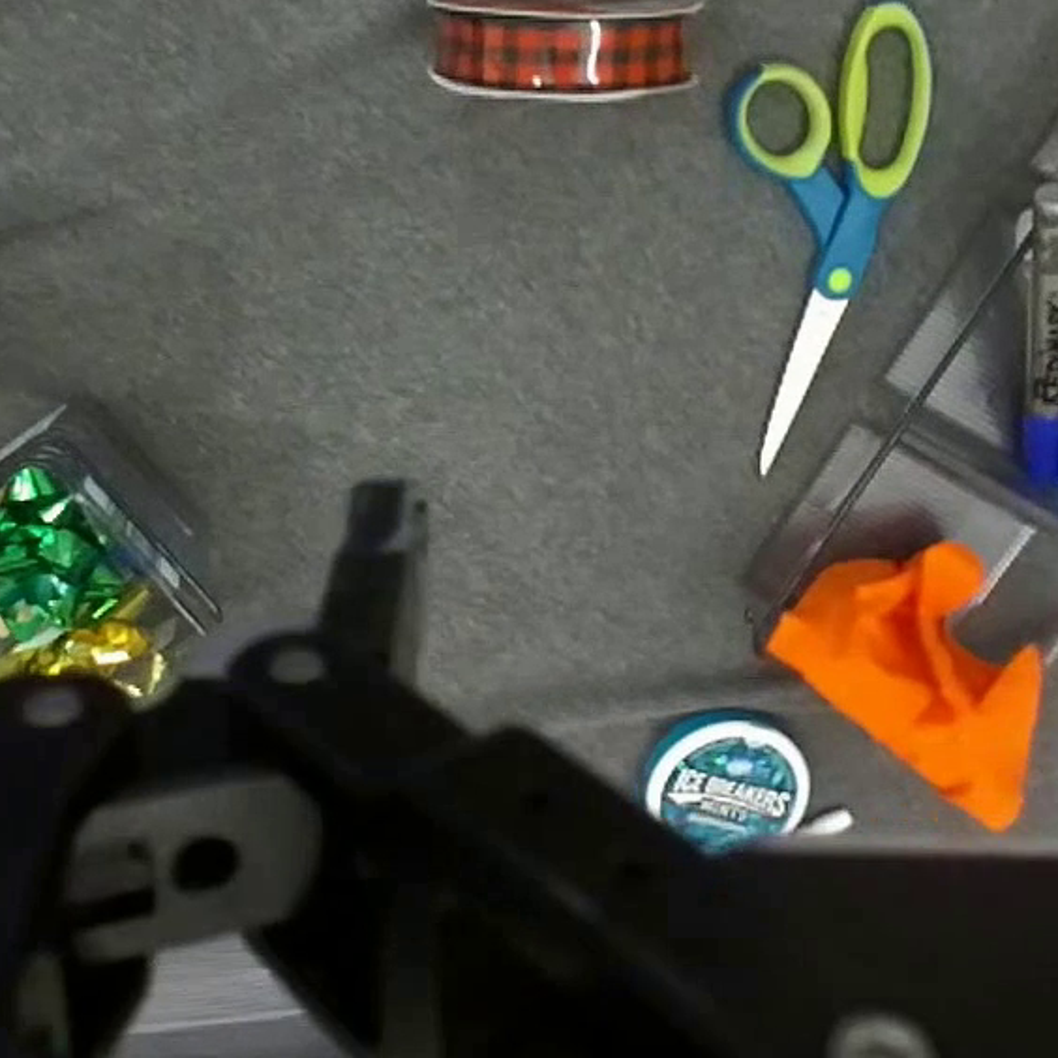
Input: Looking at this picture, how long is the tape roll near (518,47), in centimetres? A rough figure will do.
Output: 9 centimeters.
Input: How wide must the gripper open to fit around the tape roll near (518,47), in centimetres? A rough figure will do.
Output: 3 centimeters.
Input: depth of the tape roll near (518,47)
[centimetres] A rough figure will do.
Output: 45 centimeters.
